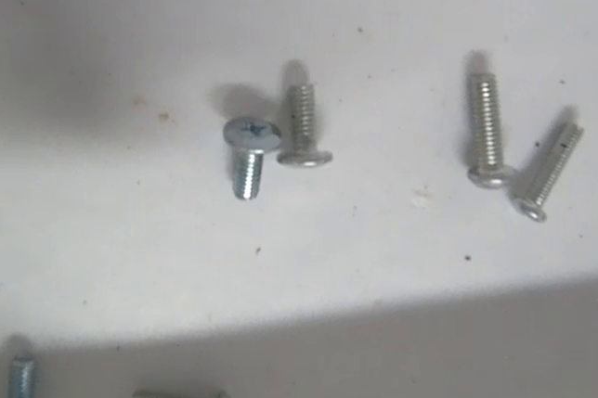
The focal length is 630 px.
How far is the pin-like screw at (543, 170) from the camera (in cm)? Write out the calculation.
Real size ≈ 2.1 cm
Edge pixels: (525, 215), (565, 122)
Size in pixels = √((565 − 525)² + (215 − 122)²) = 101 px
Depth = focal length × real size ÷ size in pixels = 630 × 2.1 ÷ 101 = 13.1 cm
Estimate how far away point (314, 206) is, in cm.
13.1
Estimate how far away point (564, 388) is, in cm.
14.9
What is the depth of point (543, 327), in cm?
14.5
